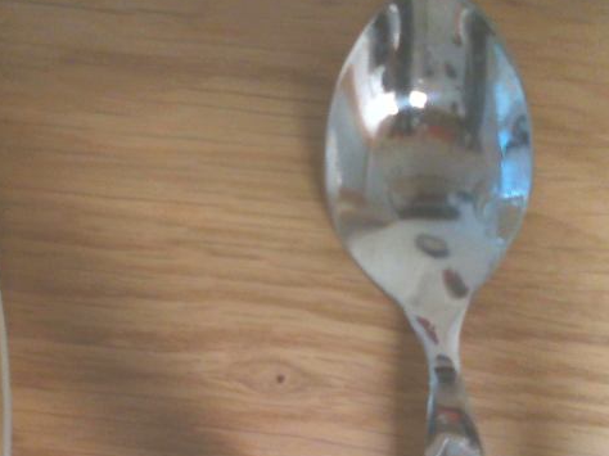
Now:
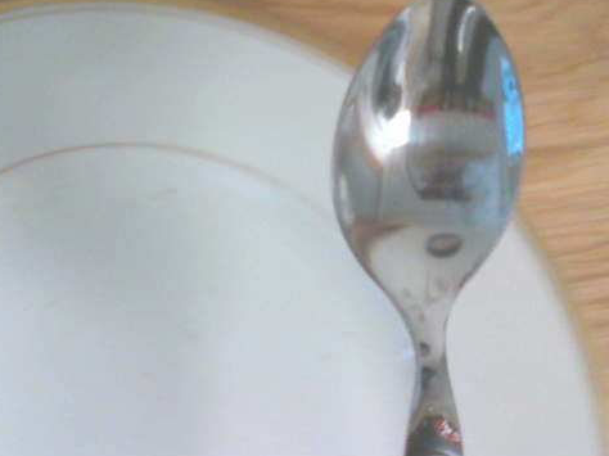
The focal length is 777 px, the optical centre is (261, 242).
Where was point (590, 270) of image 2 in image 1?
[139, 283]
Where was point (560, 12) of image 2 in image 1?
out of view
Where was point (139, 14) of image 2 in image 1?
out of view
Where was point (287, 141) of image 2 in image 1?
out of view
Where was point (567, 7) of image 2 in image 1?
out of view
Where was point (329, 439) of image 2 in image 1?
out of view
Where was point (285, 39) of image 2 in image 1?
out of view
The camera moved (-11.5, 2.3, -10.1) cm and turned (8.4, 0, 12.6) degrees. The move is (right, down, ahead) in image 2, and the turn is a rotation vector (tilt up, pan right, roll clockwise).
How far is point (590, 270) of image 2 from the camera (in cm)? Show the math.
Same point in image 1: (139, 283)
Lens distortion: small
Corrected for the turn = (139, 283) rotated by (-8.4, 0, -12.6) degrees = (161, 424)
Parallax in x = 161 - 590 = -429 px
Pixels from centre = 161 - 261 = -100 px
Depth = (focal length * move right - pixels from centre * move ahead) / parallax = (777 * (-11.5) - (-100) * (-10.1)) / (-429) = (-8935.5 - 1010) / (-429) = -9945.5 / (-429) = 23.2 cm
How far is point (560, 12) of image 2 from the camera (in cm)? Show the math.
Same point in image 1: out of view, so can't triangulate
Estimated depth ~ 23.7 cm
